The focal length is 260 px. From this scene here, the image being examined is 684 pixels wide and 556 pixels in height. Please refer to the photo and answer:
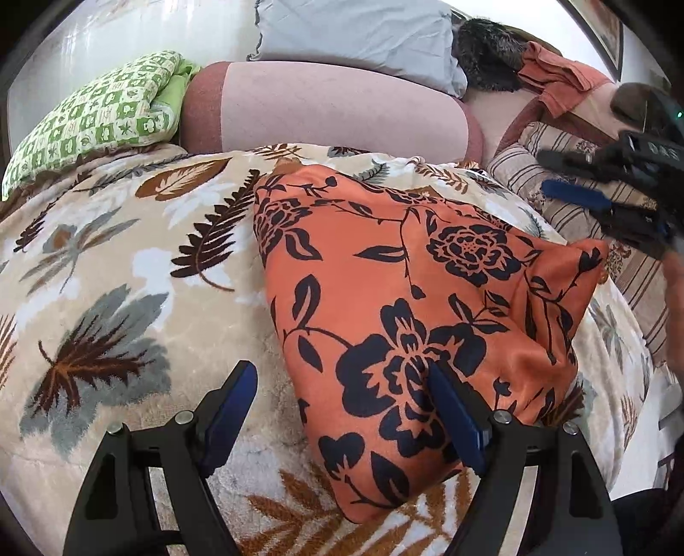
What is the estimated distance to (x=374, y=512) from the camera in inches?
3.08

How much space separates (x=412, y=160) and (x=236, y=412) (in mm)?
514

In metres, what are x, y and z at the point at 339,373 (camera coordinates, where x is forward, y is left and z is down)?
(0.105, 0.000, 0.033)

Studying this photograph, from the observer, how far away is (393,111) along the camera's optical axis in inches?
19.63

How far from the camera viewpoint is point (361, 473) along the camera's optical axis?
8.3 cm

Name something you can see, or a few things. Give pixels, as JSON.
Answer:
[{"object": "leaf-print blanket", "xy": [107, 278]}]

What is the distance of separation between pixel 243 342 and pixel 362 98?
22.43 inches

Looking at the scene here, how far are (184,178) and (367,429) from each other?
1.312ft

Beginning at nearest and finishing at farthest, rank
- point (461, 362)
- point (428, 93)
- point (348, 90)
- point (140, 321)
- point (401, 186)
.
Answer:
point (461, 362) → point (140, 321) → point (401, 186) → point (348, 90) → point (428, 93)

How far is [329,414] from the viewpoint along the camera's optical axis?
0.097m

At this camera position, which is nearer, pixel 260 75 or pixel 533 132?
pixel 260 75

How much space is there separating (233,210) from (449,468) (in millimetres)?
300

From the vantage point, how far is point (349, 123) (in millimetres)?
486

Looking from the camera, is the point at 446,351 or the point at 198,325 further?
the point at 198,325

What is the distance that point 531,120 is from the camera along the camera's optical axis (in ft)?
1.752

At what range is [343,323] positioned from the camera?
0.116 metres

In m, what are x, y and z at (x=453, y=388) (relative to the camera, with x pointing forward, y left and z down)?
(0.086, -0.041, 0.035)

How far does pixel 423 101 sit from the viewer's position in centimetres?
51.5
